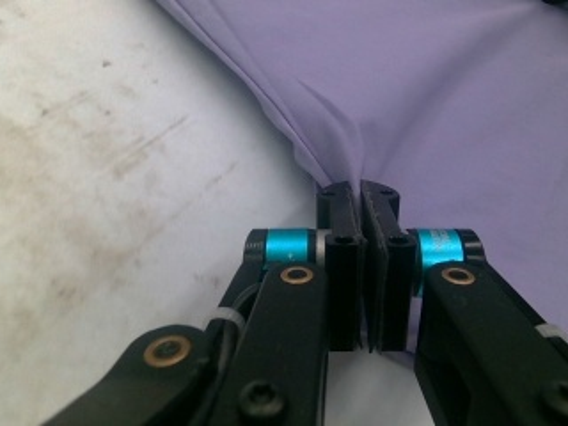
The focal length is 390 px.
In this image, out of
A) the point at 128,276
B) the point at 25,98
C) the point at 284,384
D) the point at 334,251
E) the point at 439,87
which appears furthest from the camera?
the point at 439,87

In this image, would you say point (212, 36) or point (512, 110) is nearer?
point (212, 36)

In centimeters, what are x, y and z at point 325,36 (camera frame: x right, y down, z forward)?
(1.7, -7.2, 15.6)

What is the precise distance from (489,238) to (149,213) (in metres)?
0.102

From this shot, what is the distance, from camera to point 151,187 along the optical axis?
113 millimetres

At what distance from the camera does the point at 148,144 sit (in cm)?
12.0

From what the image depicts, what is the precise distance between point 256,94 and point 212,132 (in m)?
0.019

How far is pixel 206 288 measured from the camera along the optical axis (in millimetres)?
102

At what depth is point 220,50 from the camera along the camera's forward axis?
0.133 metres

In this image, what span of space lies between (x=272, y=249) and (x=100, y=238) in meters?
0.049

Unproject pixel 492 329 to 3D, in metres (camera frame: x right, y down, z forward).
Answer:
(0.032, 0.018, 0.056)

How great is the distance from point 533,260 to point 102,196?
0.131m

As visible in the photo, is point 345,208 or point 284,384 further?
point 345,208

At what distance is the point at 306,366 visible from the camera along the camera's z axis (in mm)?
52

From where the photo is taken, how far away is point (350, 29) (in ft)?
0.535

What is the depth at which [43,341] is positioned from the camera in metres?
0.090

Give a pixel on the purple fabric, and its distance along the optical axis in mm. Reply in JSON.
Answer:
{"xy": [492, 114], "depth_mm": 159}

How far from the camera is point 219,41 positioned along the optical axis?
13.5 centimetres
